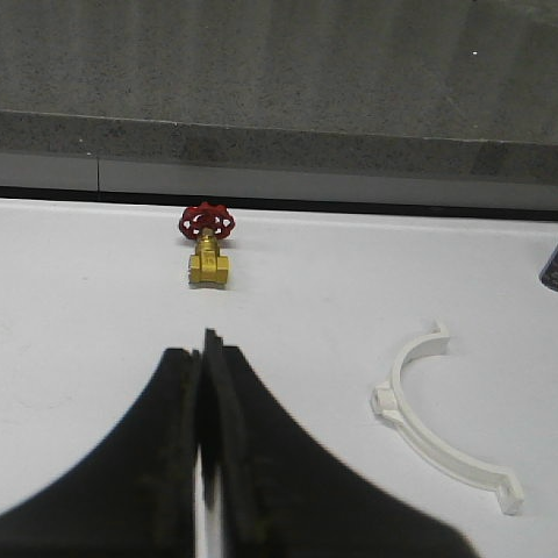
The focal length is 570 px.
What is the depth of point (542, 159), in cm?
56.1
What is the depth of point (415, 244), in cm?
57.3
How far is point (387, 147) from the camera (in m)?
0.55
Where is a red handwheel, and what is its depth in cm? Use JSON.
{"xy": [205, 215], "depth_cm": 52.3}
